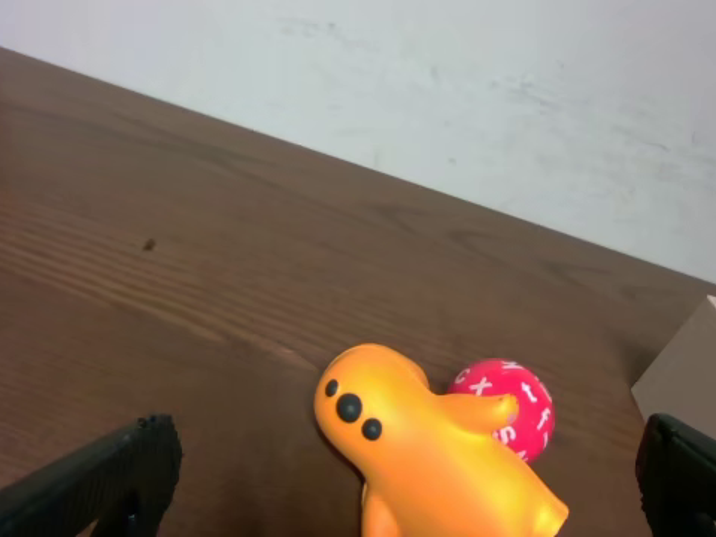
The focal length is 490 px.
The red ball at pixel (494, 378) sits toward which compass direction, west or east, if this photo was taken with the camera level and looking north?
[A] east
[B] west
Answer: A
To blur out the red ball at pixel (494, 378) for privacy, which half of the image should I blur, right or left?
[A] right
[B] left
Answer: A
